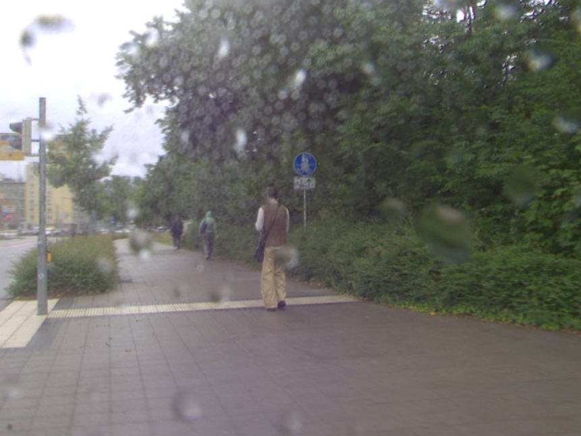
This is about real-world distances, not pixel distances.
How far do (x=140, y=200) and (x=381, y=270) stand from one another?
219 feet

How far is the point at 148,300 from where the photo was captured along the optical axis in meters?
12.4

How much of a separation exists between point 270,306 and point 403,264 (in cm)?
223

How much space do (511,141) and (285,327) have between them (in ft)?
15.5

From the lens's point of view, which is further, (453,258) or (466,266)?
(453,258)

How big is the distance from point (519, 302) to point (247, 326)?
353 cm

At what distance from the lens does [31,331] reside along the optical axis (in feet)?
29.2

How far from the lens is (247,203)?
2375 cm

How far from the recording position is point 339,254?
45.0 ft

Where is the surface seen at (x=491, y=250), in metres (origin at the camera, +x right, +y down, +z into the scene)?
(2.97, 0.47, 10.43)

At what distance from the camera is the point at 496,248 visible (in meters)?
10.2

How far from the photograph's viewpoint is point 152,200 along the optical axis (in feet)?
250

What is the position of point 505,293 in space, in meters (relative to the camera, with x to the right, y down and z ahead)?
(2.80, 0.95, 9.20)

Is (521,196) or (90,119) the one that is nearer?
(521,196)

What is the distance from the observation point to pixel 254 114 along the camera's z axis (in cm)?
1842

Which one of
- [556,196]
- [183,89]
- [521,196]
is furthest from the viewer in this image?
[183,89]

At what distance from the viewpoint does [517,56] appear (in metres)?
12.2

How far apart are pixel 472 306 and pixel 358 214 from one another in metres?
6.11

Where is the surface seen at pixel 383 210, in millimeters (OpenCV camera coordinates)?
(1871, -143, 14044)

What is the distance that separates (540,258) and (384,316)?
2329mm

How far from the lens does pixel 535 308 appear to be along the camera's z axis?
29.0 ft

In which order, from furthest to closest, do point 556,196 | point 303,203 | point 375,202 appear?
point 303,203, point 375,202, point 556,196

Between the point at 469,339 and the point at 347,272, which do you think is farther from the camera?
the point at 347,272
